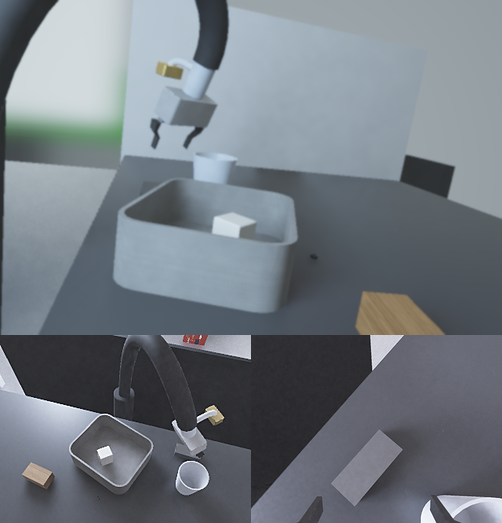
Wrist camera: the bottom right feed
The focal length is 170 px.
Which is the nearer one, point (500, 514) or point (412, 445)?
point (500, 514)

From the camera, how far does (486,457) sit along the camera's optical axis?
235mm

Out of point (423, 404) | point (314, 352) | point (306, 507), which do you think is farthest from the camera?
point (314, 352)

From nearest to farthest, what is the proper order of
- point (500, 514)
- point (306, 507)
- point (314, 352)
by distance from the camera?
point (500, 514)
point (306, 507)
point (314, 352)

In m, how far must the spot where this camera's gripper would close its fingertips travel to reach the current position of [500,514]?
0.126

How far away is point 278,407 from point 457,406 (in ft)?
2.101

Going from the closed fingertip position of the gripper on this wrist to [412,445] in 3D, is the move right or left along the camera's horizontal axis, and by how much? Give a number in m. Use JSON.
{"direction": "right", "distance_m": 0.051}

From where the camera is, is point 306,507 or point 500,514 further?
point 306,507

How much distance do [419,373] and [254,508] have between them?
29.6 centimetres

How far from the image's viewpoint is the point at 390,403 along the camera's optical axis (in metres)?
0.252

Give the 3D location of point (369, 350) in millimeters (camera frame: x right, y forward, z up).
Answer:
(-39, 968, 443)

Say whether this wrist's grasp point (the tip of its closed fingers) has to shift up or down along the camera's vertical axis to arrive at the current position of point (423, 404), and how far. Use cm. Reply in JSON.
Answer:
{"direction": "up", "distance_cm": 8.9}

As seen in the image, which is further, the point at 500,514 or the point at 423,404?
the point at 423,404

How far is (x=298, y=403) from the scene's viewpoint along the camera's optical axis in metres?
0.743

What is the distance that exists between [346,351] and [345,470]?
0.715 meters

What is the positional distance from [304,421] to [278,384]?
0.321m

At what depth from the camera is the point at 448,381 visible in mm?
259

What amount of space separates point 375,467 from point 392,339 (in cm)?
131.5

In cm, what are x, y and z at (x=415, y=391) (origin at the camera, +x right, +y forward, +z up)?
(5.8, 25.6, 5.6)

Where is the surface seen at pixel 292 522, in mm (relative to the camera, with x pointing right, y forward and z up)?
(-108, 220, -120)

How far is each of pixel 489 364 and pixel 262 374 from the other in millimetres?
572

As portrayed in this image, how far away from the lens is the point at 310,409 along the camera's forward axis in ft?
2.815

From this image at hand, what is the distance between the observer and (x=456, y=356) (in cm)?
26.8

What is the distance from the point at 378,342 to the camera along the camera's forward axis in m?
1.296

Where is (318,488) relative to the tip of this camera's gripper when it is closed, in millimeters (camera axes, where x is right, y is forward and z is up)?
(-76, 106, -26)

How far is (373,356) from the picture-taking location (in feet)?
4.171

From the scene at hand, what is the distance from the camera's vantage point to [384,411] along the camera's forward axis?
0.820 feet
